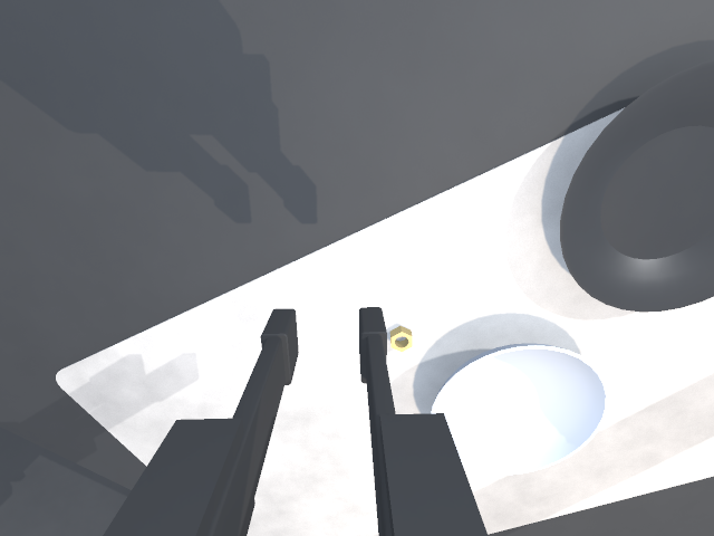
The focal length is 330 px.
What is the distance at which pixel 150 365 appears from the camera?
27.3 cm

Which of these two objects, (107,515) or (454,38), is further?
(107,515)

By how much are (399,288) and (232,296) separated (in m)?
0.123

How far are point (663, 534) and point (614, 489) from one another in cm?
10.9

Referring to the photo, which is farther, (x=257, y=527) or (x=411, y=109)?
(x=257, y=527)

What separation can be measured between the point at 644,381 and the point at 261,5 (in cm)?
38.3

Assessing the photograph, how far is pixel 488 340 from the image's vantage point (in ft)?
0.852

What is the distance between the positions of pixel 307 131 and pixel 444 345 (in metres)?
0.185

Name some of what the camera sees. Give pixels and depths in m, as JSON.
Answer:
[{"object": "nut", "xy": [404, 343], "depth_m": 0.257}, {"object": "plate", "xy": [647, 201], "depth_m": 0.211}, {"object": "bowl", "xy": [522, 408], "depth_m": 0.283}]

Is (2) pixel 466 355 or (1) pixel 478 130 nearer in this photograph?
(1) pixel 478 130

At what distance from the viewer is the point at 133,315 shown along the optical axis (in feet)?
0.836

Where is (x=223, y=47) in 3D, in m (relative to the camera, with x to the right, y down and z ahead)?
(-0.074, -0.122, 0.184)

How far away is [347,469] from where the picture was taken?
322 millimetres

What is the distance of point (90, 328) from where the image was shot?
26.0 cm

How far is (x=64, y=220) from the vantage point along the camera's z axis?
0.737 feet

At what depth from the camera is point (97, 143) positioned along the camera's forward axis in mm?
205

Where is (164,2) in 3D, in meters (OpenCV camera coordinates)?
(-0.102, -0.140, 0.176)

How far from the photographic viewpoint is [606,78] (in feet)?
0.619
